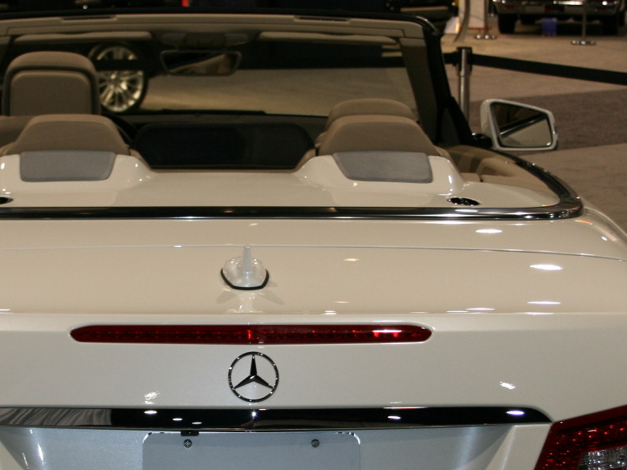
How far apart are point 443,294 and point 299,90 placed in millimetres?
14798

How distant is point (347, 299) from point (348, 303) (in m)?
0.01

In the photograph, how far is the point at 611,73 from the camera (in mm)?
6585

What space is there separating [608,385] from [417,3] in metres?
20.2

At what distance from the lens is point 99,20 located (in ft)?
13.1

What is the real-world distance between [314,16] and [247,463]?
210 cm

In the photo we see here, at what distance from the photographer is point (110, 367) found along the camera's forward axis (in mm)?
2094

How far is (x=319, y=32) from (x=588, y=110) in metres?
11.0

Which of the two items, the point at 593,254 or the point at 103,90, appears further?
the point at 103,90

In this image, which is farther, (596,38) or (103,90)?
(596,38)

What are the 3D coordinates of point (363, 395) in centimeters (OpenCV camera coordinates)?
(7, 23, 210)

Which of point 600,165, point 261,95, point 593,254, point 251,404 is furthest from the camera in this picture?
point 261,95

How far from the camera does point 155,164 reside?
3.43m

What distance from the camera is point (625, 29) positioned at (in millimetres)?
26131

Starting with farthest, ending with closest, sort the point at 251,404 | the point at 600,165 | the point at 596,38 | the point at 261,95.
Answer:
1. the point at 596,38
2. the point at 261,95
3. the point at 600,165
4. the point at 251,404

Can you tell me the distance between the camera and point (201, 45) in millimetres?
4060

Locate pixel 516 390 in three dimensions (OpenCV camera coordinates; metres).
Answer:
(0.29, 0.23, 2.15)

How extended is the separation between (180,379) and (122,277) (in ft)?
0.79

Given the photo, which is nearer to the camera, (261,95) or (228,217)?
(228,217)

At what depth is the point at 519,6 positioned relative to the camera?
2409 centimetres

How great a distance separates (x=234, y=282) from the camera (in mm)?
2219

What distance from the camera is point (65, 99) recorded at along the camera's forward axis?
3.60 m

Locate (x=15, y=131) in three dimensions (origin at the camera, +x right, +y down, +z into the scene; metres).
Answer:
(-0.70, -0.24, 3.42)
